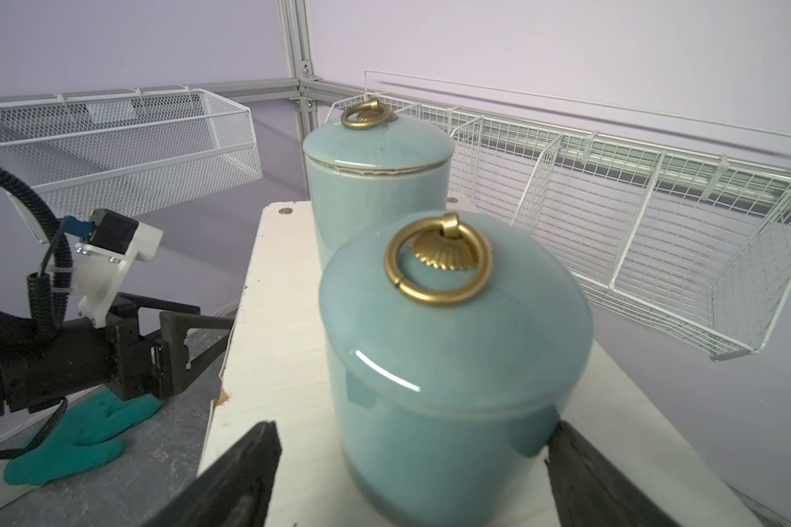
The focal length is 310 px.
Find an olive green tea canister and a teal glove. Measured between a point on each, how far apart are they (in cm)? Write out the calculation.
Olive green tea canister: at (376, 157), depth ≈ 14.1 cm
Teal glove: at (77, 449), depth ≈ 42.2 cm
Gap across the image ≈ 51.7 cm
Depth gap = 42.2 − 14.1 = 28.1 cm
Distance = √(gap across the image² + depth gap²) = √(51.7² + 28.1²) = 58.8 cm
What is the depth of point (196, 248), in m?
0.608
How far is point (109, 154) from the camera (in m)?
0.448
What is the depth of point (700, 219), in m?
0.356
